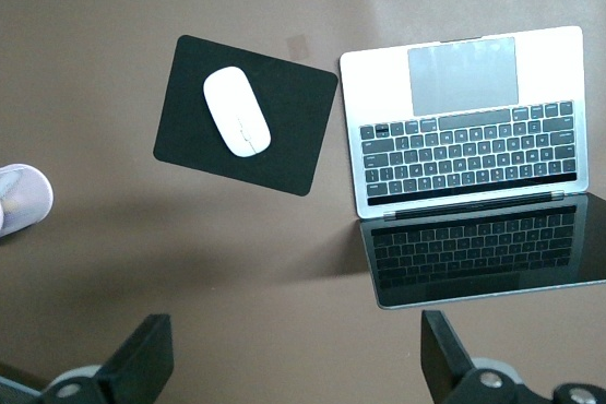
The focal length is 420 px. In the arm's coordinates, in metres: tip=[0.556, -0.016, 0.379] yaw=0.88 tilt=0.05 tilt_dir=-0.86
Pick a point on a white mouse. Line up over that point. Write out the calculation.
White mouse: pixel (238, 110)
Spot straight below the gripper: (320, 170)
Offset right in the image ≈ -0.097 m
Offset up in the image ≈ 0.078 m
Image right, in the arm's axes = (cos(yaw), sin(yaw)) = (cos(0.88), sin(0.88)) = (0.637, 0.771)
Image up, in the arm's axes = (-sin(yaw), cos(yaw)) = (-0.771, 0.637)
Move = offset right × image right + offset up × image up = -0.097 × (0.637, 0.771) + 0.078 × (-0.771, 0.637) = (-0.122, -0.025) m
Target = tip + move = (0.556, -0.016) + (-0.122, -0.025) = (0.434, -0.041) m
Distance to move = √((-0.122)² + (-0.025)²) = 0.125 m
Lined up to begin with (within 0.02 m)? 0.125 ≥ 0.02, so no
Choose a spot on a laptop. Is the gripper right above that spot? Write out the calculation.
Laptop: pixel (464, 130)
Spot straight below the gripper: (320, 170)
Offset right in the image ≈ 0.184 m
Offset up in the image ≈ 0.048 m
Image right, in the arm's axes = (cos(yaw), sin(yaw)) = (cos(0.88), sin(0.88)) = (0.637, 0.771)
Image up, in the arm's axes = (-sin(yaw), cos(yaw)) = (-0.771, 0.637)
Move = offset right × image right + offset up × image up = 0.184 × (0.637, 0.771) + 0.048 × (-0.771, 0.637) = (0.080, 0.172) m
Target = tip + move = (0.556, -0.016) + (0.080, 0.172) = (0.636, 0.156) m
Distance to move = √(0.080² + 0.172²) = 0.190 m
Lined up (within 0.02 m)? 0.190 ≥ 0.02, so no
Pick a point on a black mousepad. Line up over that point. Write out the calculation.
Black mousepad: pixel (298, 125)
Spot straight below the gripper: (320, 170)
Offset right in the image ≈ -0.026 m
Offset up in the image ≈ 0.059 m
Image right, in the arm's axes = (cos(yaw), sin(yaw)) = (cos(0.88), sin(0.88)) = (0.637, 0.771)
Image up, in the arm's axes = (-sin(yaw), cos(yaw)) = (-0.771, 0.637)
Move = offset right × image right + offset up × image up = -0.026 × (0.637, 0.771) + 0.059 × (-0.771, 0.637) = (-0.062, 0.018) m
Target = tip + move = (0.556, -0.016) + (-0.062, 0.018) = (0.494, 0.002) m
Distance to move = √((-0.062)² + 0.018²) = 0.065 m
Lined up to begin with (within 0.02 m)? 0.065 ≥ 0.02, so no
